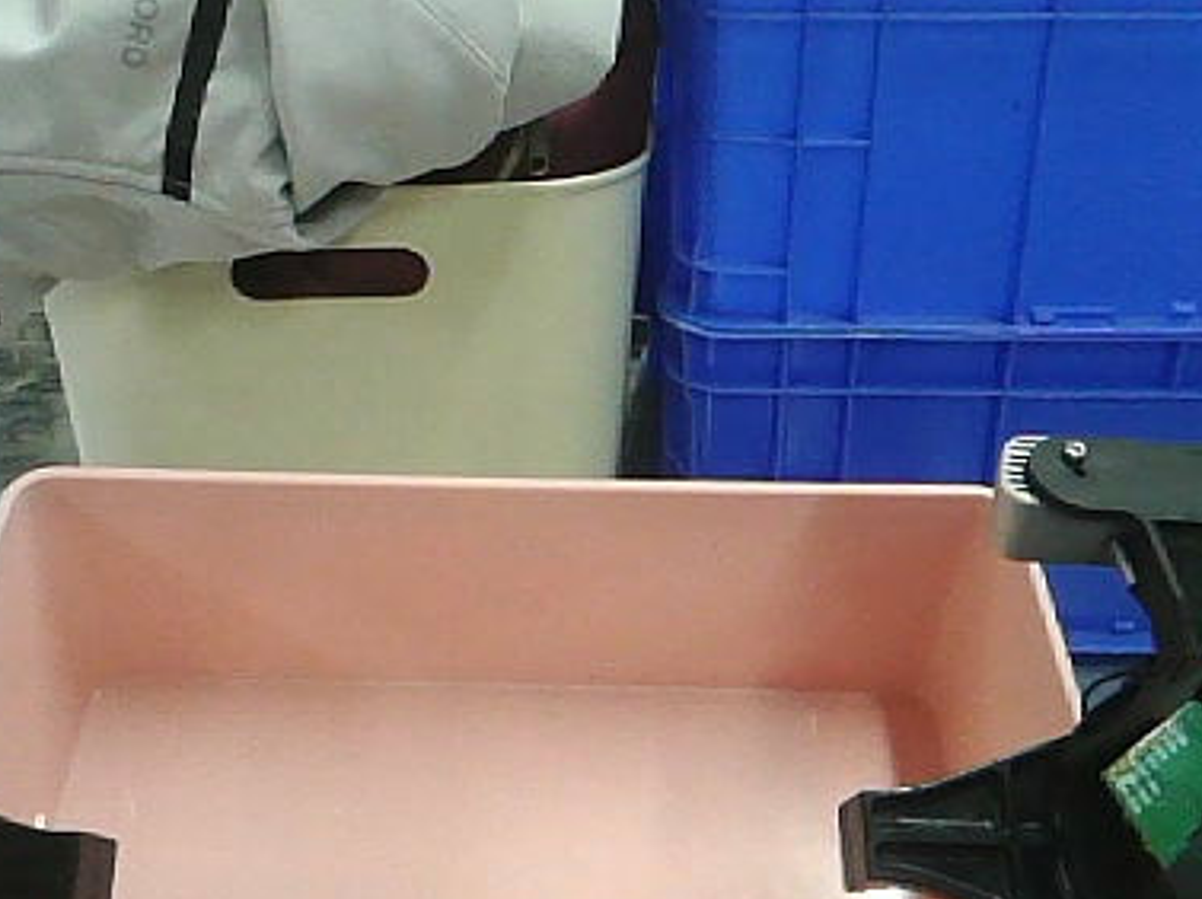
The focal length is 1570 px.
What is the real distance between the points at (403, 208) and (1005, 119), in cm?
23.7
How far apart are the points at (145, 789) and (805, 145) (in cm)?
33.8
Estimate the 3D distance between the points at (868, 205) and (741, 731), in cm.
21.5
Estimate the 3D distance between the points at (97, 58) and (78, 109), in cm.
1.8
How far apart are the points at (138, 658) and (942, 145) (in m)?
0.358
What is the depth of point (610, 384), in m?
0.668
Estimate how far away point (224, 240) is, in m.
0.520
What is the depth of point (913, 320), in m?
0.642
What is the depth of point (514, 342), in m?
0.635
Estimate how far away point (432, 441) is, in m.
0.654
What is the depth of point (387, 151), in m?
0.522
